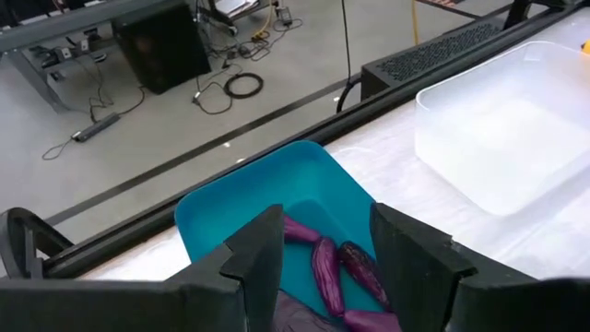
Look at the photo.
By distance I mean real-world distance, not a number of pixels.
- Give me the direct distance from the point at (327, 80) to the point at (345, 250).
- I get 193 cm.
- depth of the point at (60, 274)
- Maybe 26 cm.
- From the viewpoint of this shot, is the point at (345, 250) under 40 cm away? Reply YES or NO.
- YES
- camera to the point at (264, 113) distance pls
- About 187 cm.
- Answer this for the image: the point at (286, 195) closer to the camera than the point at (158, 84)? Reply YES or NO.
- YES
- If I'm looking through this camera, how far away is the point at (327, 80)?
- The point at (327, 80) sits about 204 cm away.
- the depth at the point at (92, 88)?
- 237 cm.
